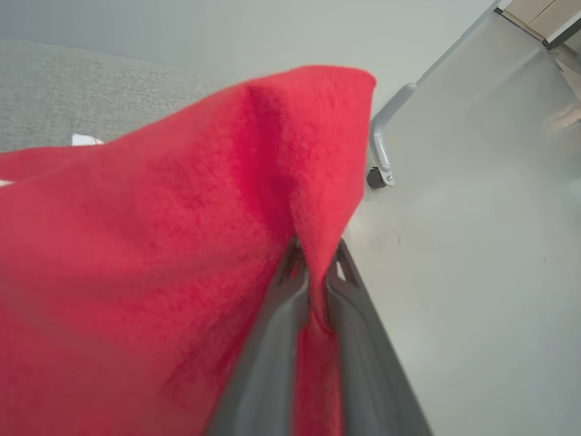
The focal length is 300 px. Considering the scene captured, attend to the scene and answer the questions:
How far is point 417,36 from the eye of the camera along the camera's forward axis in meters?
0.607

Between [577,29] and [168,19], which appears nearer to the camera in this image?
[168,19]

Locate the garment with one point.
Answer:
(118, 260)

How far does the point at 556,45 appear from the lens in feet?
9.210

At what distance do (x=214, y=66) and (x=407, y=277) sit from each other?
2.251 ft

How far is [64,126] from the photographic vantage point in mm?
204

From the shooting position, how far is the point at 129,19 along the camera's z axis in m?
0.474

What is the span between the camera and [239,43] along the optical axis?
551 mm

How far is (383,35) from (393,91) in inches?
7.46

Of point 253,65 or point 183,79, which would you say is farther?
point 253,65

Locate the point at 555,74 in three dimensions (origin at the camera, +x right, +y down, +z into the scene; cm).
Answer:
(240.6, -130.9, 251.3)

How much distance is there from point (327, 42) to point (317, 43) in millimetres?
21

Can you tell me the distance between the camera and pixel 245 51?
0.570m

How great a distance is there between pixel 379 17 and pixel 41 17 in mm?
559

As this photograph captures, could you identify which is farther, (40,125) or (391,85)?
(391,85)

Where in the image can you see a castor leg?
(380,151)

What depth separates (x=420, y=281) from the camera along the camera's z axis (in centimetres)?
81.8

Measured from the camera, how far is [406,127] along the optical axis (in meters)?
1.100

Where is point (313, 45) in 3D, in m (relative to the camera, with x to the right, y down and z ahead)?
(0.047, -0.342, 0.588)
